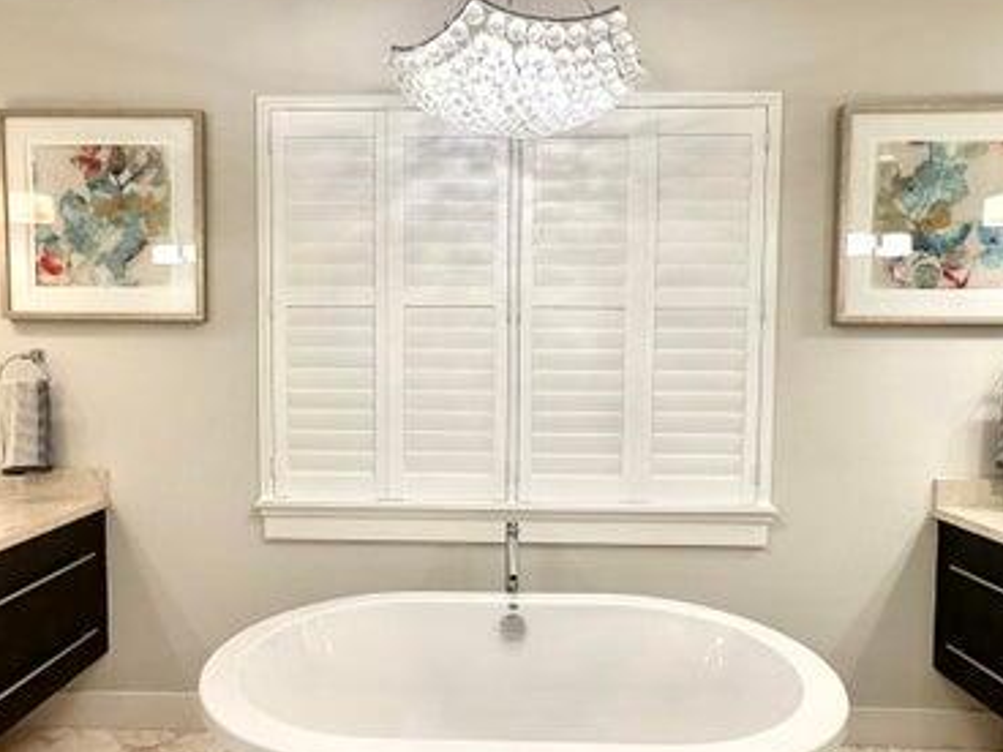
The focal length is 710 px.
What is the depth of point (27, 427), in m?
2.502
